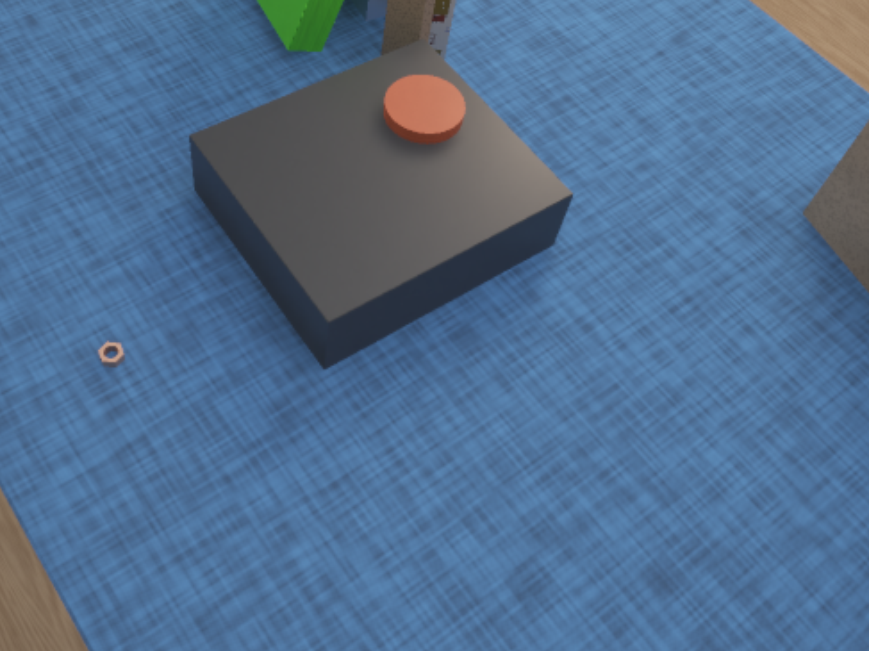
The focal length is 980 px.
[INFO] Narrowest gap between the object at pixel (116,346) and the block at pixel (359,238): 9.4 centimeters
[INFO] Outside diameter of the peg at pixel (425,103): 5.2 centimeters
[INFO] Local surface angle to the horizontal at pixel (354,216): 0°
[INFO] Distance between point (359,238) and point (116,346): 15.5 centimeters
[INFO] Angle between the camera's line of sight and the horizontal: 57°
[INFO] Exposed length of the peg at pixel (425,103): 1.0 centimeters
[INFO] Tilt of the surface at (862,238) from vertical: 0°
